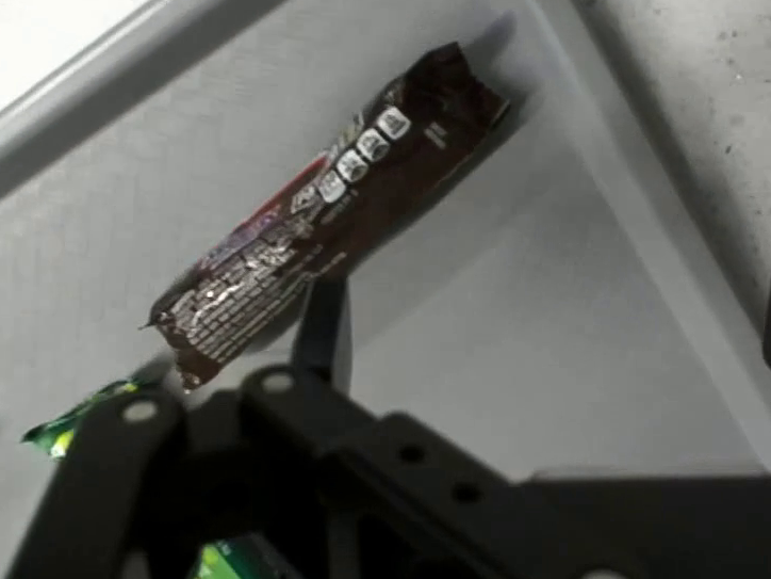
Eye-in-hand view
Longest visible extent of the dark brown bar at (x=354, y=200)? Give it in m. About 0.132 m.
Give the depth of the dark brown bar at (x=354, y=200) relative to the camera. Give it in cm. About 22.0 cm.
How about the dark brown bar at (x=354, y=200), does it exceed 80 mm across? Nope.
